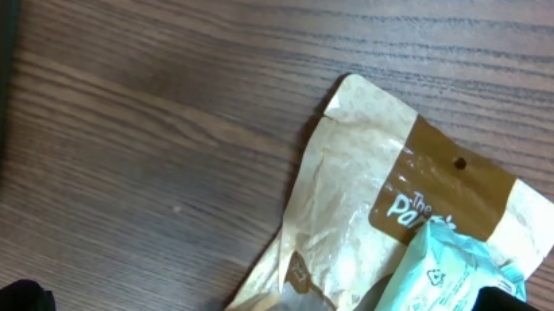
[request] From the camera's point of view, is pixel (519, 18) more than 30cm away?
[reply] No.
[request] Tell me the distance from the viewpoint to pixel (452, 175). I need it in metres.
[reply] 0.233m from the camera.
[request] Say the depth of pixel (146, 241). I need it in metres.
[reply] Pixel (146, 241) sits about 0.262m away.
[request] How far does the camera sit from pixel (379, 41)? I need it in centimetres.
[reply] About 23.4cm.
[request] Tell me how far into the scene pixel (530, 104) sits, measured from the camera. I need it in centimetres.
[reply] Depth: 24.1cm.
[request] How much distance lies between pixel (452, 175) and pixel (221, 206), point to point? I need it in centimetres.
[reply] About 12.7cm apart.
